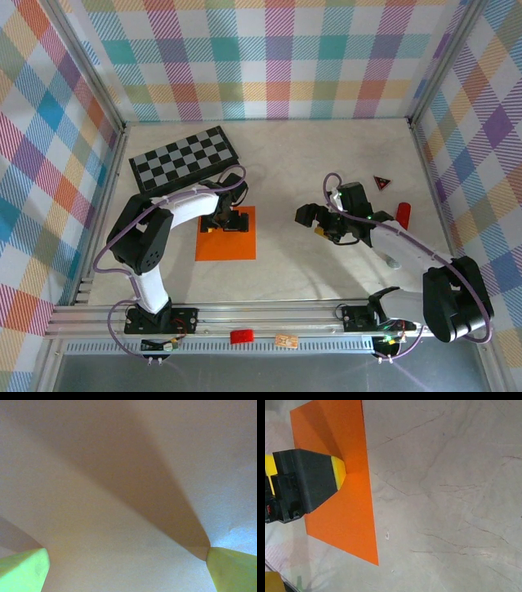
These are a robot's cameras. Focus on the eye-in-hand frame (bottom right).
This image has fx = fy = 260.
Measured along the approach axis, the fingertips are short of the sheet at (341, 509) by 19.8 cm.
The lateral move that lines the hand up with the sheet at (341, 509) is 8.0 cm to the left.
